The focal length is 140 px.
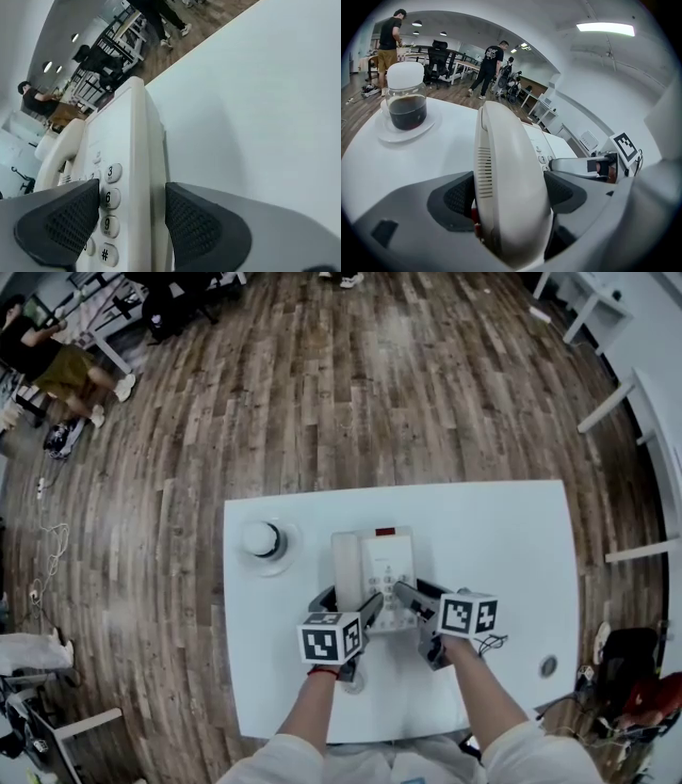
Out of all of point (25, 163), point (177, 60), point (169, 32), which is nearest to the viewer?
point (177, 60)

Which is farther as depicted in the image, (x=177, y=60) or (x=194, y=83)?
(x=177, y=60)

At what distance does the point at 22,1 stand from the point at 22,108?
3717 mm

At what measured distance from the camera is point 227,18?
1.373 m

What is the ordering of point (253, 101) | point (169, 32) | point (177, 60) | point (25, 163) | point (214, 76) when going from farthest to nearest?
point (25, 163) > point (169, 32) > point (177, 60) > point (214, 76) > point (253, 101)

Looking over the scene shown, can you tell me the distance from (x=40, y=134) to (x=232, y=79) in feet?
18.219

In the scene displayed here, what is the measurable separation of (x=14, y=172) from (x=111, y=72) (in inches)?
163.69

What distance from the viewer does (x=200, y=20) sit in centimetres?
175.4

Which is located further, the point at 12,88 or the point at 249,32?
the point at 12,88

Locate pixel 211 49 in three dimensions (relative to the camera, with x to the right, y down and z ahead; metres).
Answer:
(0.062, -0.116, 0.180)

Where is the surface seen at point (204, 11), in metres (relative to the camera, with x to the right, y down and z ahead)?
(0.655, -1.909, 1.810)

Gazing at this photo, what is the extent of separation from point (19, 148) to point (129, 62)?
4.305m

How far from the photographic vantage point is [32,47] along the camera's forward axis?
1.758m

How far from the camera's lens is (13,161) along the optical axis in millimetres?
2694

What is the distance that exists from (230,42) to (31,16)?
3487 millimetres

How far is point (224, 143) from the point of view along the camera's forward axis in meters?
0.130

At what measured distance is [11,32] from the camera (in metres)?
1.315

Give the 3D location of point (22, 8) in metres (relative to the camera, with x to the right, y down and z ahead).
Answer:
(-2.592, -2.315, 1.049)

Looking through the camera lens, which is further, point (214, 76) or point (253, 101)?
point (214, 76)

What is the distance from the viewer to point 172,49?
1.910 metres

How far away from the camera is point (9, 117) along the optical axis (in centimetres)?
282.3

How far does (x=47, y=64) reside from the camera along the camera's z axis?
11.335 ft

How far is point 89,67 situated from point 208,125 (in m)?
2.208
